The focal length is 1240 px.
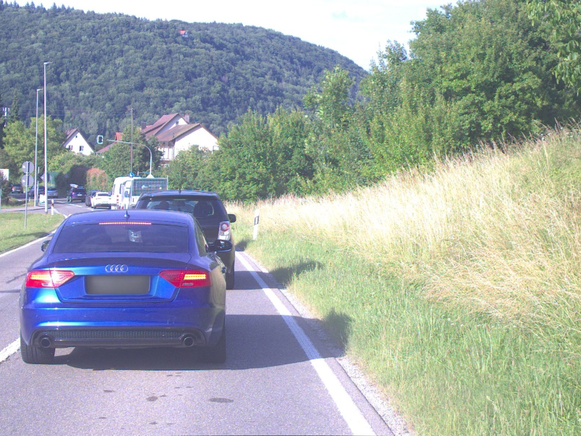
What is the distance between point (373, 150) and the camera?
4486cm

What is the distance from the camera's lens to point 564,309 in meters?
11.5

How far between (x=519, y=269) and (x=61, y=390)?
20.5 feet

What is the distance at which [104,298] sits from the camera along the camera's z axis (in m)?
10.2

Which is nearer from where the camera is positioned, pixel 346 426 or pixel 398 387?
pixel 346 426

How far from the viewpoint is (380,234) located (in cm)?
2536

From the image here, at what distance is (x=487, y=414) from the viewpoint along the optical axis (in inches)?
310

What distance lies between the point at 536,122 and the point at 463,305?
34.9 meters

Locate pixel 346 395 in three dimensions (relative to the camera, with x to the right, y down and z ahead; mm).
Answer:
(438, 1367, 9655)

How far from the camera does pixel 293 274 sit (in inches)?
897

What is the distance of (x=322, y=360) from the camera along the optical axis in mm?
11699

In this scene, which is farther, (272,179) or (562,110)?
(272,179)

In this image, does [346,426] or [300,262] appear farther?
[300,262]

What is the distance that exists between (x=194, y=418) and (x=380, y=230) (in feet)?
53.4

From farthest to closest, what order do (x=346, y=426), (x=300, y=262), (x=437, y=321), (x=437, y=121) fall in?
(x=437, y=121), (x=300, y=262), (x=437, y=321), (x=346, y=426)

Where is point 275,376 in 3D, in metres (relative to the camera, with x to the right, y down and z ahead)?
(-0.13, 1.36, 10.71)

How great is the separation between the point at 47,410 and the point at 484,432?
128 inches

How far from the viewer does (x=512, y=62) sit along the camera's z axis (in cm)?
4626

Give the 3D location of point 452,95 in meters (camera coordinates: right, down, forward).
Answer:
(6.05, -4.52, 46.46)

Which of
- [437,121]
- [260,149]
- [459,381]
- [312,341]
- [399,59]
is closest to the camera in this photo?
[459,381]

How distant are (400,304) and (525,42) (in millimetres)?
33869

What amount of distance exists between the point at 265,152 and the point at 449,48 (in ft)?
101

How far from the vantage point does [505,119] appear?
153ft
